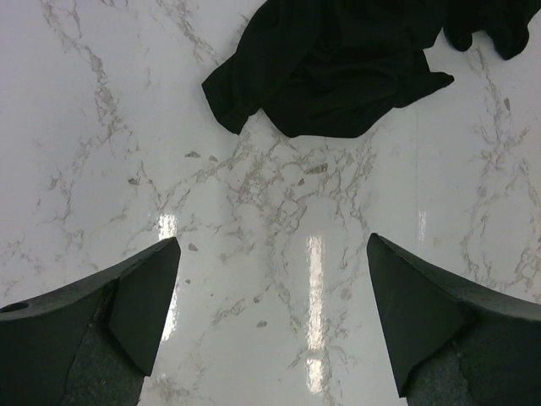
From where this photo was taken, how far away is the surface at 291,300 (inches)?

13.4 in.

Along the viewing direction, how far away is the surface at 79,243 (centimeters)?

31.2 cm.

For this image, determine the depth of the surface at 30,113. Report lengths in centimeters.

30.6 cm.

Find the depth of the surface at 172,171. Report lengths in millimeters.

324 mm.

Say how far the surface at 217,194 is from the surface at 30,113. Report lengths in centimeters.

18.9 cm.

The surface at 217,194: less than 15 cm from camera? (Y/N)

N.

